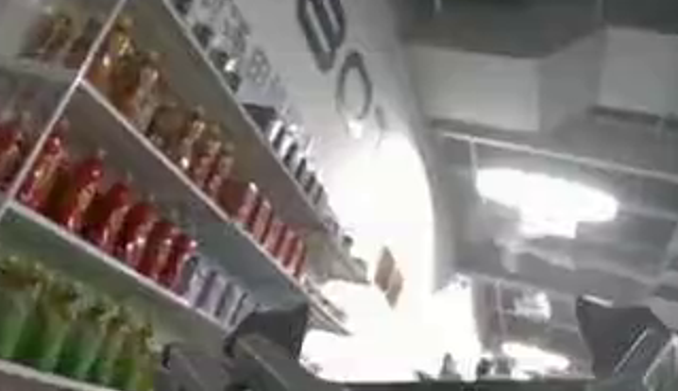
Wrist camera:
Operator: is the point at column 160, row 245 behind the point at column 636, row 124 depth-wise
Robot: No
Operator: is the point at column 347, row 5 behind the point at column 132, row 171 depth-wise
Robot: Yes
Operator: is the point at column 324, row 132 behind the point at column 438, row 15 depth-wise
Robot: No
